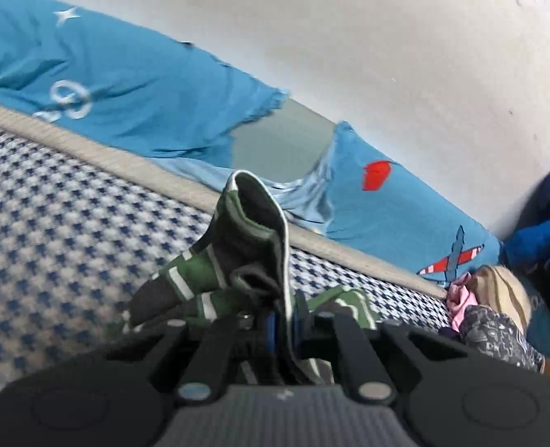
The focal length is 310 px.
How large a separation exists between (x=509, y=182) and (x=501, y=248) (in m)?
0.172

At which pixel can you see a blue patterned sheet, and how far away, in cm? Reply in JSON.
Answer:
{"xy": [122, 91], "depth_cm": 34.0}

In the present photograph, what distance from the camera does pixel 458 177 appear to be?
57.8cm

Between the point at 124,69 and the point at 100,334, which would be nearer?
the point at 100,334

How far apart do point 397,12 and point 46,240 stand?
577 millimetres

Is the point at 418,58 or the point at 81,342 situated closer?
the point at 81,342

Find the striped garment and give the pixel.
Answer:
(245, 242)

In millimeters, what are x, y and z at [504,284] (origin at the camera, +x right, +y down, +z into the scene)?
(499, 130, 518)

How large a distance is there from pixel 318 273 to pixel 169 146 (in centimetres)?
27.2

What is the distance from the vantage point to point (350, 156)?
1.470ft

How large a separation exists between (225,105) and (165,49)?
4.67 inches

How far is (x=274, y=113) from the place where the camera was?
404mm

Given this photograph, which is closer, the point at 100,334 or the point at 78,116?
the point at 100,334

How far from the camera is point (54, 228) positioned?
25.4 cm

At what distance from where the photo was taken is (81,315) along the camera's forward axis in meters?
0.218

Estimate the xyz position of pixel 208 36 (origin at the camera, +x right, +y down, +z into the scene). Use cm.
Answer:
(-10.3, -28.4, 39.3)

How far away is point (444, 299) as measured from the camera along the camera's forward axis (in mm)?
597

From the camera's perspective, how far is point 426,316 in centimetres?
49.9

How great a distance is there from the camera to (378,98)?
472 mm
